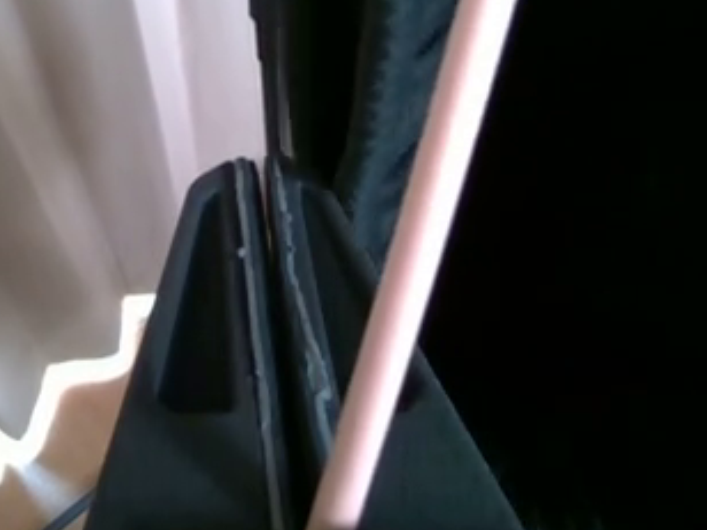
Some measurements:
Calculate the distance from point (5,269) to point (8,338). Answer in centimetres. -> About 13.4 centimetres.
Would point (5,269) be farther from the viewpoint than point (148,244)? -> No.
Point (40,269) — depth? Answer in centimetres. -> About 97.6 centimetres.
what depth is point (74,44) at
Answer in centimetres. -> About 79.2 centimetres.
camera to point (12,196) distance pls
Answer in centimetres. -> About 85.7 centimetres.
